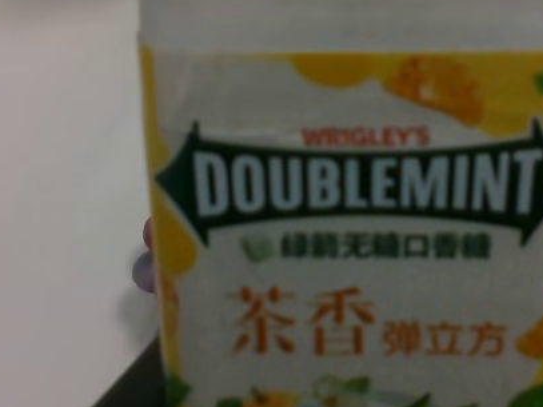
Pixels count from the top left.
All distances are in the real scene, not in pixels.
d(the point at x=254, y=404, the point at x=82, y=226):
326 mm
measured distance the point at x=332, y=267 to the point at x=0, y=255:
349 mm
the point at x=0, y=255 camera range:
396 mm
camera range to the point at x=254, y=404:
79 mm
